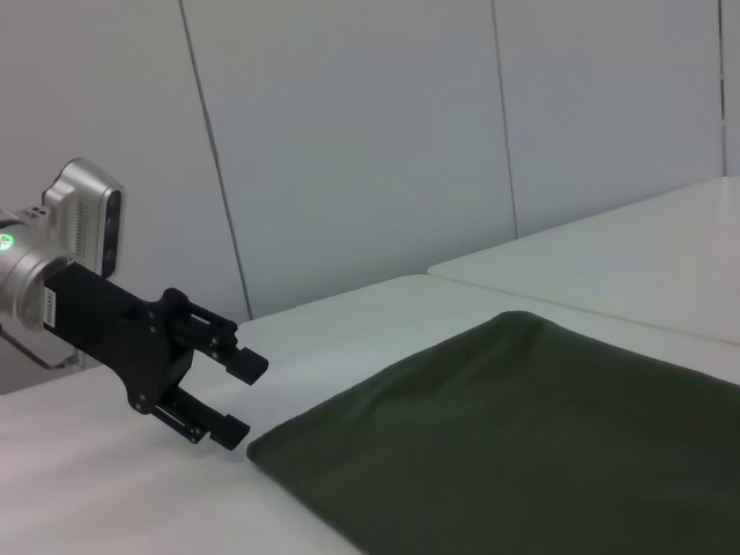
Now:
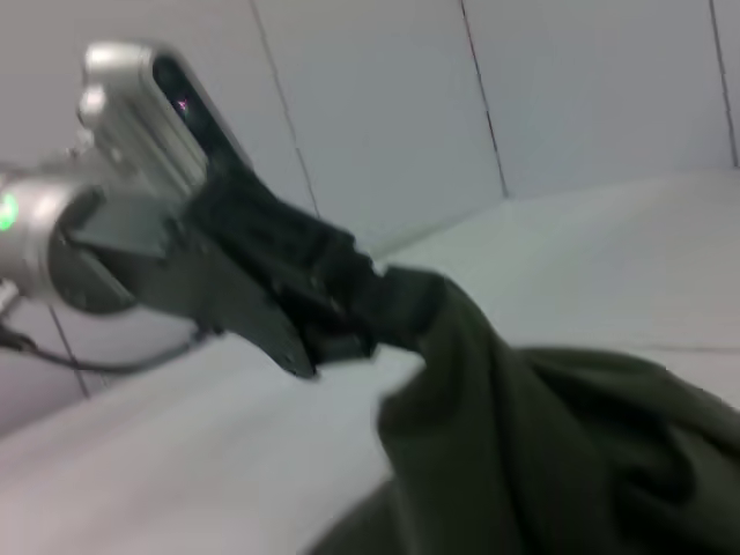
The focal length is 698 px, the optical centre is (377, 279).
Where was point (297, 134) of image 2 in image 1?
[501, 61]
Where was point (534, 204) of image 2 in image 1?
out of view
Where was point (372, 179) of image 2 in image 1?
[572, 123]
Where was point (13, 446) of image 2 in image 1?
hidden
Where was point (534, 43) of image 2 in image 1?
out of view
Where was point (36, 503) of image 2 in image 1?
hidden
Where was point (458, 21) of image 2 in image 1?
out of view
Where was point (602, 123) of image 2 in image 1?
out of view
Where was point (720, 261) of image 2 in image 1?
out of view
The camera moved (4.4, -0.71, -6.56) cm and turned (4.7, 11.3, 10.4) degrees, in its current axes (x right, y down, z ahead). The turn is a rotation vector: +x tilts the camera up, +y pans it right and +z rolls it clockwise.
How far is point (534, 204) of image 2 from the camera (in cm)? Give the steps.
In image 1: out of view, so can't triangulate
Depth ~ 124.1 cm
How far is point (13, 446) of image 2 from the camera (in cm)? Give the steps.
In image 1: hidden, so can't triangulate
Depth ~ 75.0 cm
